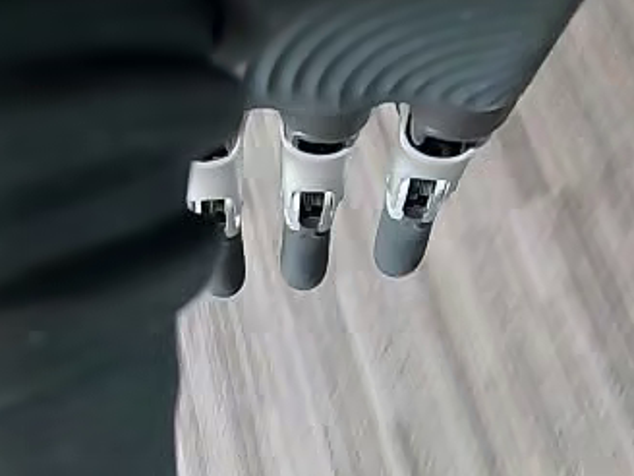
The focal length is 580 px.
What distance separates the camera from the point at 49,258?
0.170ft

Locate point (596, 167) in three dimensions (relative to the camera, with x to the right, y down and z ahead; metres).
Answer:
(0.274, -0.065, 0.625)

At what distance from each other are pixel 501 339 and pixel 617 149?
21.4 centimetres

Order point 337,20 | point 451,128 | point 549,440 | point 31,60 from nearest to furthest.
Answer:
point 31,60 < point 337,20 < point 451,128 < point 549,440

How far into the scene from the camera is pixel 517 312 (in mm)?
612

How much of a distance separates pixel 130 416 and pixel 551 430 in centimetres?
58.2

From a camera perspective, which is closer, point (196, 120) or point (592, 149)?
point (196, 120)

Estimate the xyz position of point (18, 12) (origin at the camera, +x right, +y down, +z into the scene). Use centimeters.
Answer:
(-2.0, -1.5, 4.0)

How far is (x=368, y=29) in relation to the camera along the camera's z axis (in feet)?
0.259

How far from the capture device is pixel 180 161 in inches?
2.41

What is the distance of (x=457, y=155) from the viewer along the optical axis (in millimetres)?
148

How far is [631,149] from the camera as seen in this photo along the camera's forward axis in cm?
61.7

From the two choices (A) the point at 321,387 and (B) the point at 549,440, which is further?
(A) the point at 321,387

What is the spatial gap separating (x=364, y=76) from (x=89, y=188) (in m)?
0.049

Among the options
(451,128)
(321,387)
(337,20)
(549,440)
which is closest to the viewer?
(337,20)

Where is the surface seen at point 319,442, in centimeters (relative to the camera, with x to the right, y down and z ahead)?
(0.5, 23.4, 64.7)

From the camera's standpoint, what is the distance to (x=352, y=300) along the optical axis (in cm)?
68.5

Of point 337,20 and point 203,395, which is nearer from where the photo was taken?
point 337,20

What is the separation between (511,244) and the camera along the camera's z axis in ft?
2.081

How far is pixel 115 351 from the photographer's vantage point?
60 millimetres

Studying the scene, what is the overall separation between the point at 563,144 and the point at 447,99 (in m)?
0.589

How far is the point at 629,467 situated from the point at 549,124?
346 millimetres

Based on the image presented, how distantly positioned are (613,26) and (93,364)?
0.719m
